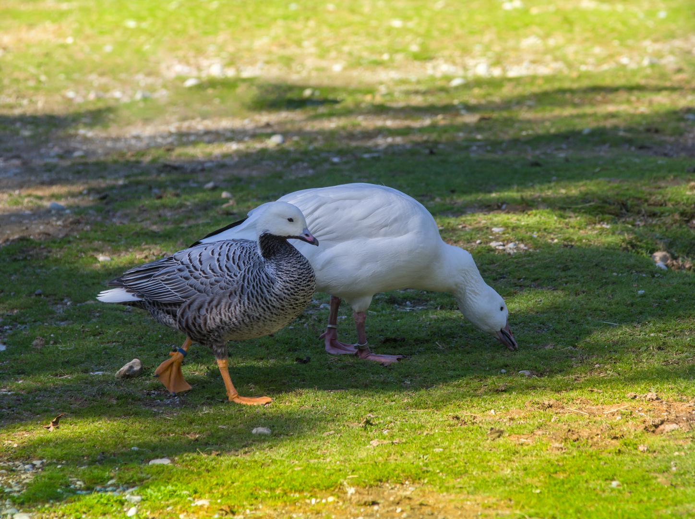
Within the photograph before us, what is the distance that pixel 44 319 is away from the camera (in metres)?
12.3

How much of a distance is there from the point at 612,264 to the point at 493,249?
155 centimetres

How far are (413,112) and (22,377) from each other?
16697mm

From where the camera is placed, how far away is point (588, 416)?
27.4 feet

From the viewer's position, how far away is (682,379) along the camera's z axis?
913 centimetres

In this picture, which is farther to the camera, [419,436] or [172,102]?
[172,102]

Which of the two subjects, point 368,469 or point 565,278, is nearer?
point 368,469

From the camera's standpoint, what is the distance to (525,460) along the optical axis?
739cm

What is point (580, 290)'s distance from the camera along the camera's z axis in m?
12.7

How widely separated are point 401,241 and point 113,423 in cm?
285

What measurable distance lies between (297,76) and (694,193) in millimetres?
15482

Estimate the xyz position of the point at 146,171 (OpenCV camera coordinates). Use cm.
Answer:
(-316, -138, 2111)

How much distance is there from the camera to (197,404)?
9.39 metres

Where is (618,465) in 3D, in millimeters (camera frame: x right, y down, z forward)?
(1450, 1100, 7187)

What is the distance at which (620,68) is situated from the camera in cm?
2994

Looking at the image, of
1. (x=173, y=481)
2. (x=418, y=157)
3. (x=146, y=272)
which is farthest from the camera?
(x=418, y=157)

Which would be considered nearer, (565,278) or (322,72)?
(565,278)

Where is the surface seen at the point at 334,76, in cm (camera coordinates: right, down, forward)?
(-30, -413, 3041)

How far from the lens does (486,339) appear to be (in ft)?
38.1

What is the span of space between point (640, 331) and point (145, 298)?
13.2 ft

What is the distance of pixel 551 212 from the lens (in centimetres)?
1603

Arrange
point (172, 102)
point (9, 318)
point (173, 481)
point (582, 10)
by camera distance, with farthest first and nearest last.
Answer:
1. point (582, 10)
2. point (172, 102)
3. point (9, 318)
4. point (173, 481)

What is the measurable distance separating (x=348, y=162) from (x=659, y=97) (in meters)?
7.95
